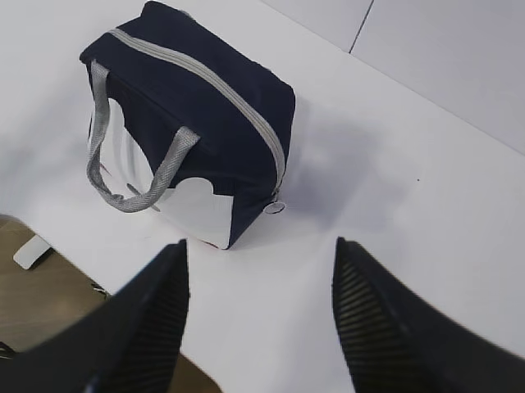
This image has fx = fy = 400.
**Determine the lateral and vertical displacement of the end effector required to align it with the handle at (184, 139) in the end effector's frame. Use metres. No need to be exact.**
0.06 left, 0.04 down

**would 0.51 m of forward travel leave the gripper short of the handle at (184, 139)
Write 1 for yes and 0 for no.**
0

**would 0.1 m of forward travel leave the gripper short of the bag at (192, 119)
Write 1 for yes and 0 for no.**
1

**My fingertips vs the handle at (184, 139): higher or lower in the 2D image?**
lower

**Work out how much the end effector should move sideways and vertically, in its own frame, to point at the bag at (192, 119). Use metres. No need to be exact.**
0.05 left, 0.02 down

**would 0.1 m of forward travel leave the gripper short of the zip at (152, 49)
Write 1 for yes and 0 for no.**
1

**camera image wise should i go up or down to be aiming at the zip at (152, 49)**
up

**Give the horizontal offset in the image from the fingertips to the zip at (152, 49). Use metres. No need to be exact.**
0.10 left

